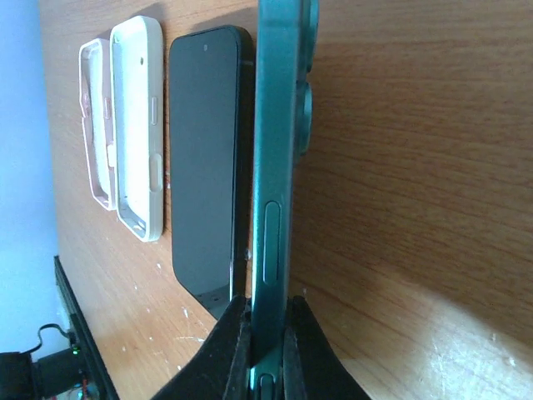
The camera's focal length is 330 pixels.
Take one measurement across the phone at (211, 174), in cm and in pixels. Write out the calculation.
Physical span ≈ 14.5 cm
Opposite edges: (211, 29), (211, 313)
Apparent span = 313 - 29 = 284 px
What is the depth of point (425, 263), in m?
0.094
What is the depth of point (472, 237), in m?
0.084
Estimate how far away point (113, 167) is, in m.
0.294
